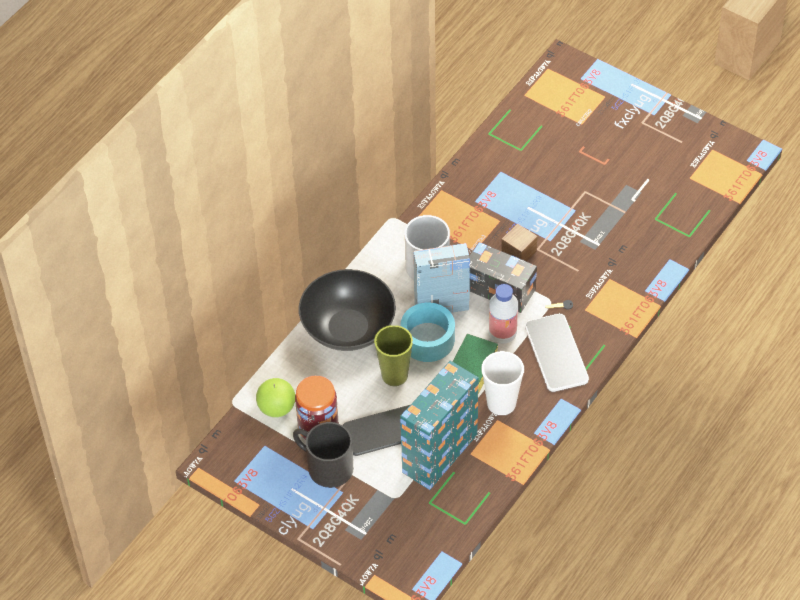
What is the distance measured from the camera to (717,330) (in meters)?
4.890

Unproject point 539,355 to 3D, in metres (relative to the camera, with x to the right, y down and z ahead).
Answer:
(0.252, 0.100, 3.971)

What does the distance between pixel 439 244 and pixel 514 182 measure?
225 mm

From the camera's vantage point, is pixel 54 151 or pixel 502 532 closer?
pixel 502 532

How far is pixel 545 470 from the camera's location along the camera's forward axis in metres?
4.682

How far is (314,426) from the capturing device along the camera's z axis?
12.559 ft

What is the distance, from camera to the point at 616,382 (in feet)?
15.788

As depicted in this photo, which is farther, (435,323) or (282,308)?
(282,308)

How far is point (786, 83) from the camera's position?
5.319m

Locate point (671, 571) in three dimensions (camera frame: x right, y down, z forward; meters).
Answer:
(0.560, 0.560, 4.532)

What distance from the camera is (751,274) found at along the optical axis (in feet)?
16.339

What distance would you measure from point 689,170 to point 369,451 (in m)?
0.881

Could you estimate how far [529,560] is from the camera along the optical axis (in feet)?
14.939

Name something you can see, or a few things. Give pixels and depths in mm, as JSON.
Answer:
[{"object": "cup", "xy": [502, 381], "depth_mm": 3911}, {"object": "box", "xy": [443, 277], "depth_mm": 3948}]

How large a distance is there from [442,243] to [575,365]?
13.85 inches

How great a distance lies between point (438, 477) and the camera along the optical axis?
150.39 inches

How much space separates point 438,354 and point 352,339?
0.535 ft

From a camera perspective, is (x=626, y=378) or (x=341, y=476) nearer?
(x=341, y=476)
